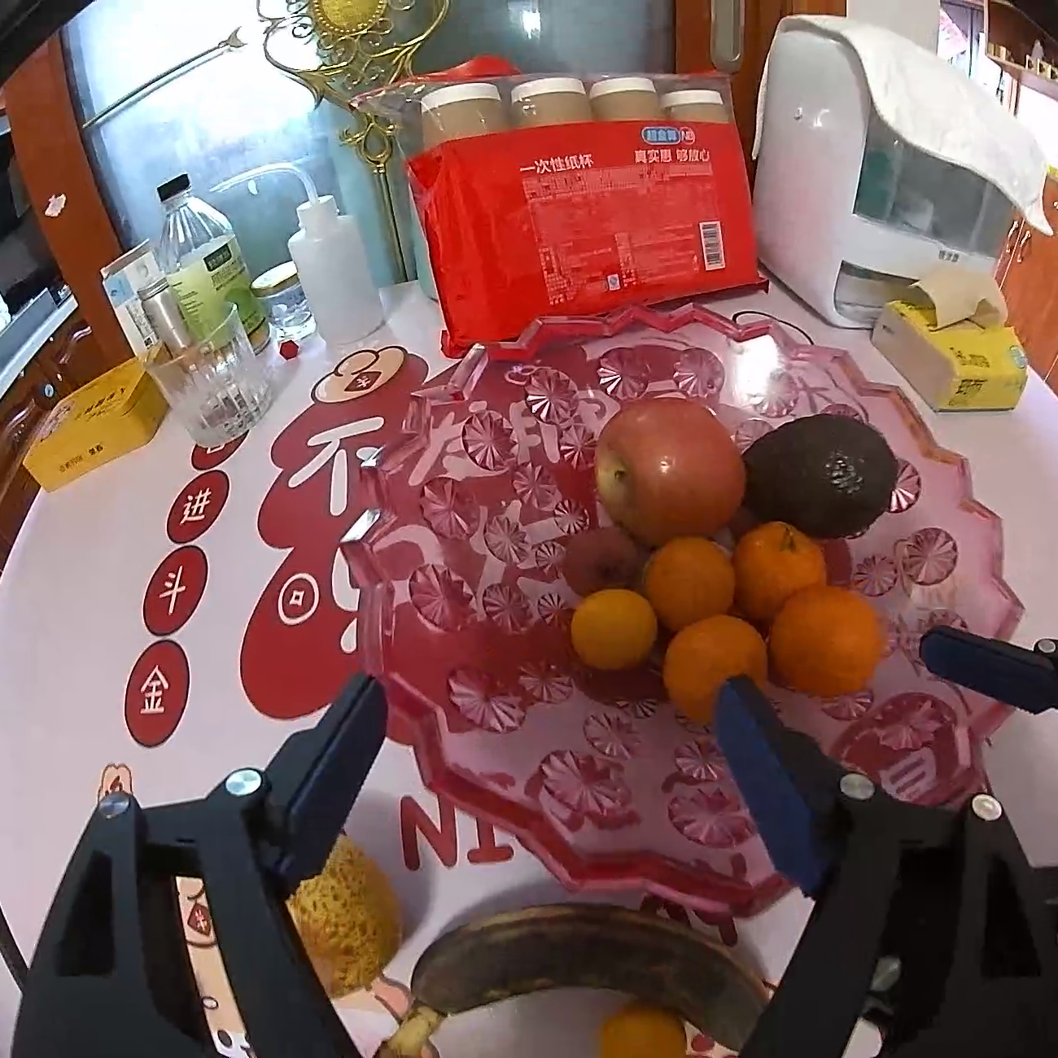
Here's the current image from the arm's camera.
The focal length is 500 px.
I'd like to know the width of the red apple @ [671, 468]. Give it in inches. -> 2.6
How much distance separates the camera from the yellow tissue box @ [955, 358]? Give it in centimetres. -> 26.4
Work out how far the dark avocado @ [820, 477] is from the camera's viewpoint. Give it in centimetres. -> 18.7
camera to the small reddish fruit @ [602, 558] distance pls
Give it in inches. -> 8.1
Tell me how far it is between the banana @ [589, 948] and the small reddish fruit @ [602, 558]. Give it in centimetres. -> 14.9
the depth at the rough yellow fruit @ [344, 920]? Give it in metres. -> 0.114
